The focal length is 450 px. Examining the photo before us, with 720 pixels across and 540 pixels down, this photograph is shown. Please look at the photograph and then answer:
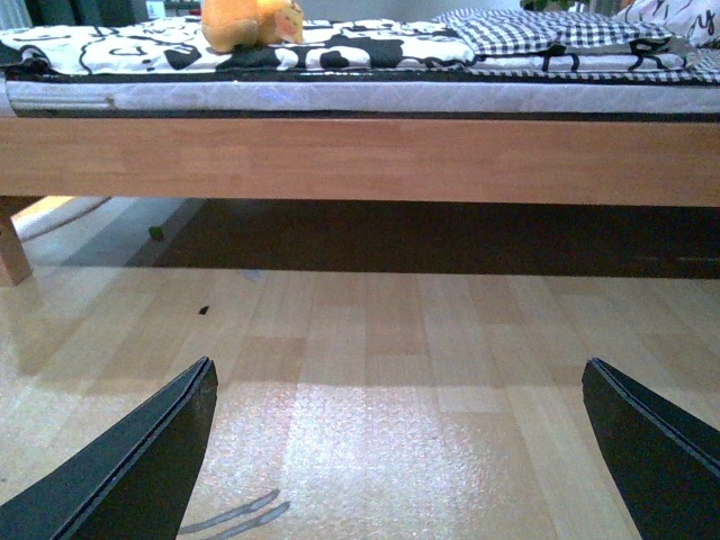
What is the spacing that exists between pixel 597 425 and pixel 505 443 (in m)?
0.710

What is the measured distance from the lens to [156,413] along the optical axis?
8.1 centimetres

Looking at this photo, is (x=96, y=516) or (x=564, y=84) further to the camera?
(x=564, y=84)

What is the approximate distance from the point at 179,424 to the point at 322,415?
0.744 metres

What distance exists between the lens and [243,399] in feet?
2.697

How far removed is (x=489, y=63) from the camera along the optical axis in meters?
0.886

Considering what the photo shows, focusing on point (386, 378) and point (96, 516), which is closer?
point (96, 516)

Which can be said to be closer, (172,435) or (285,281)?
(172,435)

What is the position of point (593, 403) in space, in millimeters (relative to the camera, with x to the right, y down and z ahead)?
(51, 28, 97)

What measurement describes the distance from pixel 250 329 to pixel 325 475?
0.413m

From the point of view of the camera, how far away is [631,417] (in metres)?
0.085

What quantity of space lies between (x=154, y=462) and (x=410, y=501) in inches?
25.61

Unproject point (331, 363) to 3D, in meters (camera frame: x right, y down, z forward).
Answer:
(-0.058, 0.180, 0.907)

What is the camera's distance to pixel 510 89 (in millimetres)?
852

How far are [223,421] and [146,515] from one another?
76.1 cm

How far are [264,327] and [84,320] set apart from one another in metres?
0.423

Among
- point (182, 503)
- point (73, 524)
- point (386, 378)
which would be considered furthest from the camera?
point (386, 378)

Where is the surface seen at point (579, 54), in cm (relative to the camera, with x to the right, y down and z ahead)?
(44.5, -44.7, 89.9)

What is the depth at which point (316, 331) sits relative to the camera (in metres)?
0.992

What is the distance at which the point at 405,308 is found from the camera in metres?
1.061

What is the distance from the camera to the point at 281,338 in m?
0.973

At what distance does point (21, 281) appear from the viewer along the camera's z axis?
115.4 cm

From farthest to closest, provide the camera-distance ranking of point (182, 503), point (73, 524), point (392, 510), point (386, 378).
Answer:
point (386, 378) > point (392, 510) > point (182, 503) > point (73, 524)
